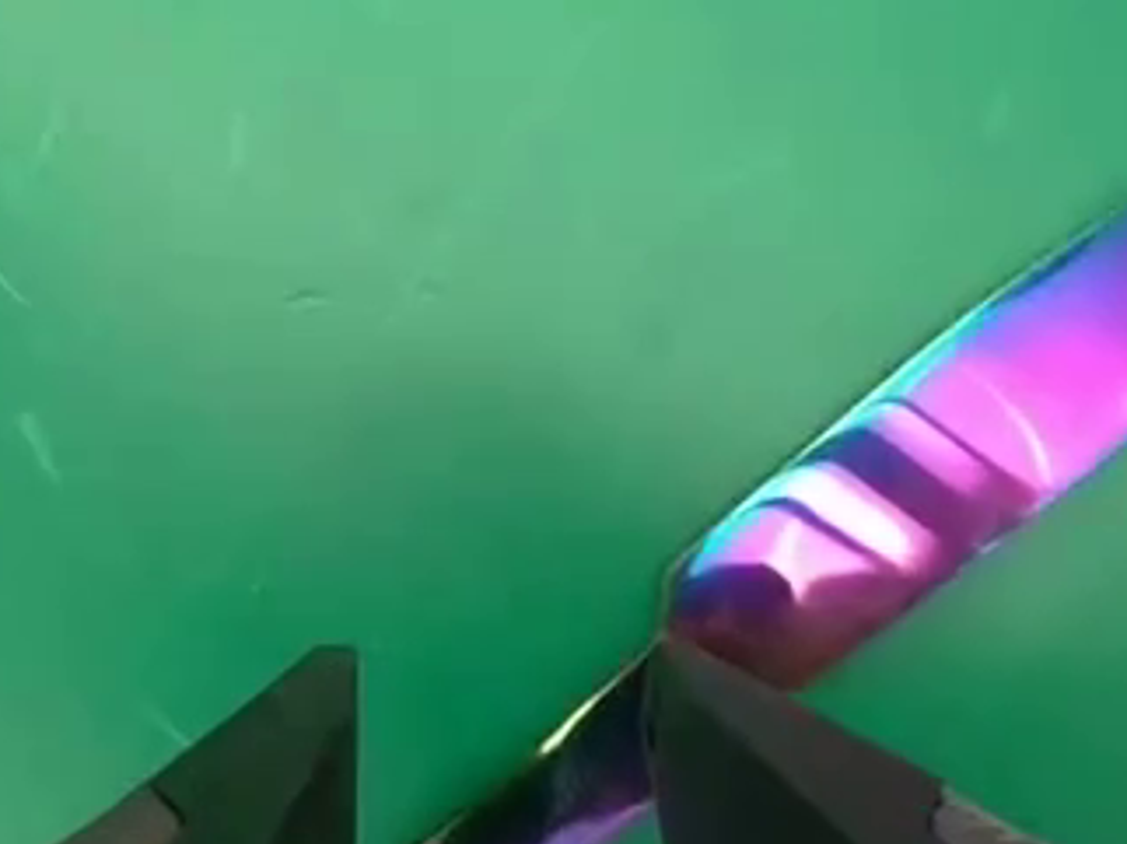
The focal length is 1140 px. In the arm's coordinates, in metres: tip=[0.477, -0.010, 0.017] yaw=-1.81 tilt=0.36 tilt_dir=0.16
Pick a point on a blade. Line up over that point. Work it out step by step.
Blade: at (782, 569)
Where the gripper would land: (520, 653)
Error right in the image ≈ 0.027 m
Error up in the image ≈ 0.010 m
Image right, in the arm's axes = (cos(yaw), sin(yaw)) = (cos(-1.81), sin(-1.81)) = (-0.237, -0.972)
Image up, in the arm's axes = (-sin(yaw), cos(yaw)) = (0.972, -0.237)
Move = error right · image right + error up · image up = 0.027 · (-0.237, -0.972) + 0.010 · (0.972, -0.237) = (0.003, -0.029) m
New position = tip + move = (0.477, -0.010) + (0.003, -0.029) = (0.480, -0.039) m
Length of the move = √(0.003² + (-0.029)²) = 0.029 m
Lined up already (within 0.02 m)? 0.029 ≥ 0.02, so no
